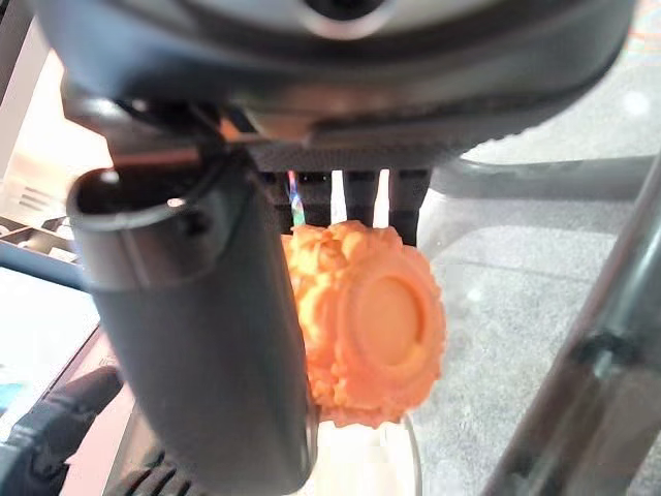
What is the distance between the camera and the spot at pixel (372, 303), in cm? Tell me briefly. The spot at pixel (372, 303) sits about 10.6 cm away.
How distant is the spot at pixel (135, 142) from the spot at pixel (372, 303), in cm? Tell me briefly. Approximately 8.0 cm.
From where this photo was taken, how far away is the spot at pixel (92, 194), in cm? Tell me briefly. Approximately 4.8 cm.
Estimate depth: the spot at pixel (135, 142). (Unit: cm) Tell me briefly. Close to 5.0 cm.
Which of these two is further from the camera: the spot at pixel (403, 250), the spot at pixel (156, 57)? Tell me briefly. The spot at pixel (403, 250), it's more distant.
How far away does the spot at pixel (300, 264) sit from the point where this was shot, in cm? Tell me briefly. 11.2 cm or so.
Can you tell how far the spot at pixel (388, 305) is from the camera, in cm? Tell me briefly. Somewhere near 11.0 cm.
